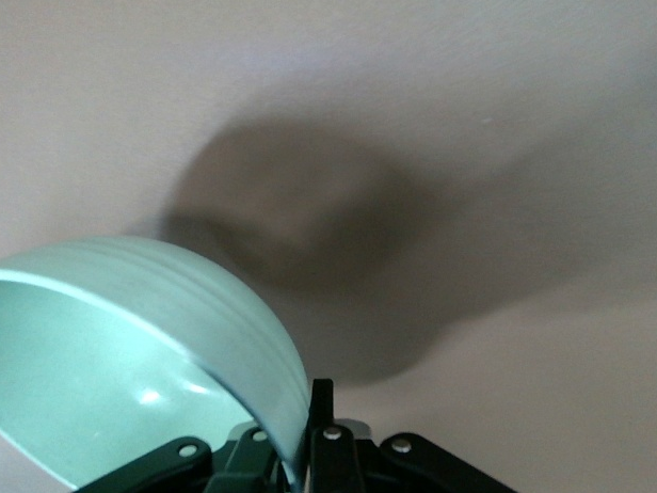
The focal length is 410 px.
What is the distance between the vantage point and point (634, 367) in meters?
0.162

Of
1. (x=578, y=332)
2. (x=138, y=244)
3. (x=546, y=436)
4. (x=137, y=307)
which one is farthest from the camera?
(x=546, y=436)

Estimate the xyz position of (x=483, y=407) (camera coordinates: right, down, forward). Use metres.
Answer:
(0.073, 0.075, 0.191)

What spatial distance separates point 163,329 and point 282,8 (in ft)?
0.360

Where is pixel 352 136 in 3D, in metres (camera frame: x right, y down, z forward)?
(0.009, -0.040, 0.150)

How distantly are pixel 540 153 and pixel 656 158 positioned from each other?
0.111 ft

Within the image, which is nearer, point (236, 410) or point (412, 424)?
point (236, 410)

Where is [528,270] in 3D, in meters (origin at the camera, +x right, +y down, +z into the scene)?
(0.076, 0.009, 0.155)

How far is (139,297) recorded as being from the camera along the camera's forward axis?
0.096 meters

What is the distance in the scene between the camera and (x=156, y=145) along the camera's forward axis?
17.4 cm

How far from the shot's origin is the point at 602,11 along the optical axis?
0.376ft

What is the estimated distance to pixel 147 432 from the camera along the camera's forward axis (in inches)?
6.79

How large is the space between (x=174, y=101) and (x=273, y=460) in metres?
0.134

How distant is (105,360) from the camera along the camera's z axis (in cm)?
17.0

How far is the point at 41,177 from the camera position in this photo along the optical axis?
0.198 metres

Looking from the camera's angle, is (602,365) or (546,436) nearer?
(602,365)

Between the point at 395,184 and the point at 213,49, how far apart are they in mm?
82

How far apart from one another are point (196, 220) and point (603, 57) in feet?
0.528

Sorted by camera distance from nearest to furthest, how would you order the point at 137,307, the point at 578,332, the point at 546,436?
the point at 137,307 < the point at 578,332 < the point at 546,436

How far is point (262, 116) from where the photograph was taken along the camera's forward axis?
0.156 metres

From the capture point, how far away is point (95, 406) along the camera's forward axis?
16.6 cm

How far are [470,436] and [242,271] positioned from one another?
0.452 ft
